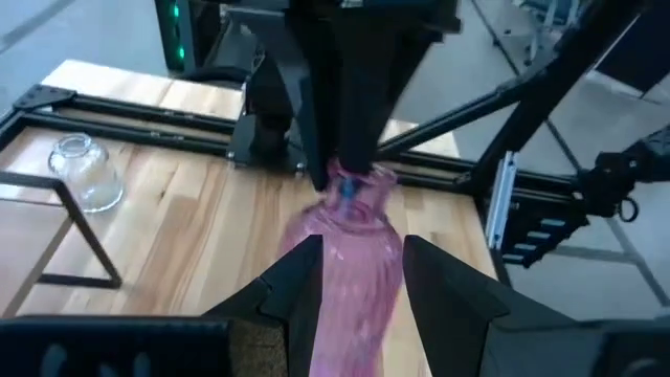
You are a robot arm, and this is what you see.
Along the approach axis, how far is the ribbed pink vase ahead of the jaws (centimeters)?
3.2
